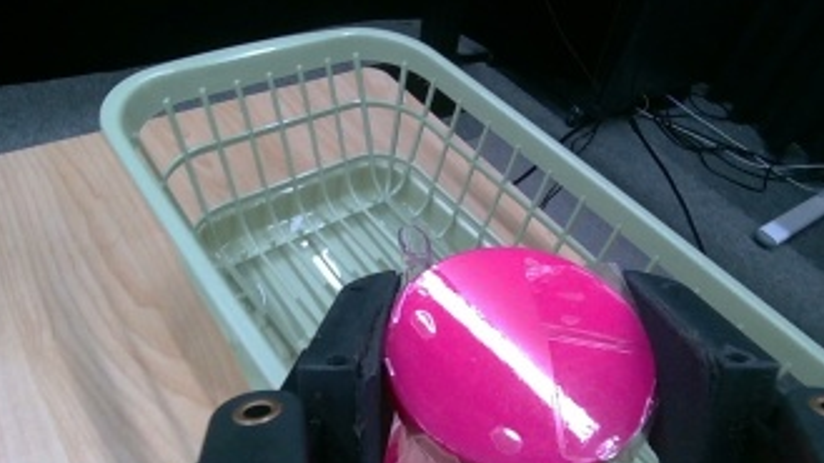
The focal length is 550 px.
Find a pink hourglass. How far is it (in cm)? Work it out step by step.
Position in the image: (519, 359)
Edges: (397, 403), (629, 444)
Apparent span = √((629 − 397)² + (444 − 403)²) = 236 px
True span ≈ 3.4 cm
Depth = focal length × true span / apparent span = 550 × 3.4 / 236 = 7.9 cm
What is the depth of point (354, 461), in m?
0.073
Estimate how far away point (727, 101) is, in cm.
201.4
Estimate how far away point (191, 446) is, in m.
0.340
